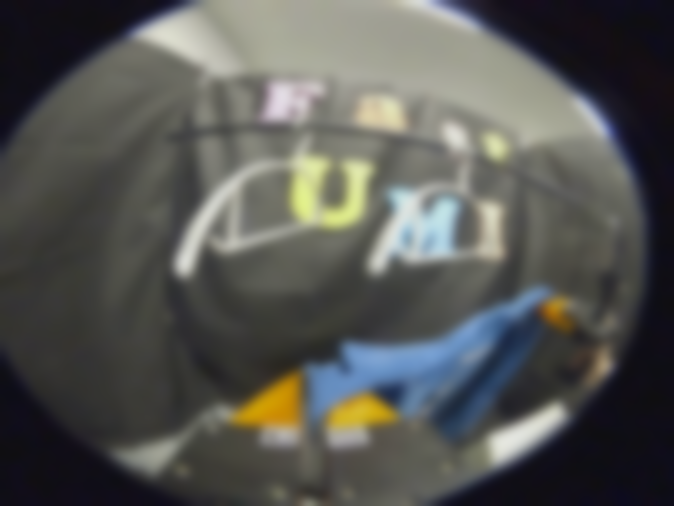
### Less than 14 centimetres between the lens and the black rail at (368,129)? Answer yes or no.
No

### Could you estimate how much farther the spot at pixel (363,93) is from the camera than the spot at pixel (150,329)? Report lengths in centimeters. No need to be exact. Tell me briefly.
Around 22 centimetres deeper.

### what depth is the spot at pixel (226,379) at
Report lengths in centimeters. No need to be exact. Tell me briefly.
I'd estimate 91 centimetres.

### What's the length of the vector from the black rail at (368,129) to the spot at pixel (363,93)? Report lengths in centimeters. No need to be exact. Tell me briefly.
Looks like 91 centimetres.

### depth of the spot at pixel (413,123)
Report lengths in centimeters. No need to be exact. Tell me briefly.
Roughly 92 centimetres from the viewpoint.

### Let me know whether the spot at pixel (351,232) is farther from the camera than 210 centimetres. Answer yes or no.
No

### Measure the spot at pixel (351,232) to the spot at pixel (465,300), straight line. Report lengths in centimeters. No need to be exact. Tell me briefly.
Looks like 68 centimetres.

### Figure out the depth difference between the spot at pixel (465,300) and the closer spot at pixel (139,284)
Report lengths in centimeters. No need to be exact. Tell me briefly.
Approximately 34 centimetres.

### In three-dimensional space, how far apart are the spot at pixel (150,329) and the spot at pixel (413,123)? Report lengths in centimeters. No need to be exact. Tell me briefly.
The distance is about 163 centimetres.

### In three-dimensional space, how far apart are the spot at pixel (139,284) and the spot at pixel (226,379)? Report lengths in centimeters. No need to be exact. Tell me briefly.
About 73 centimetres apart.

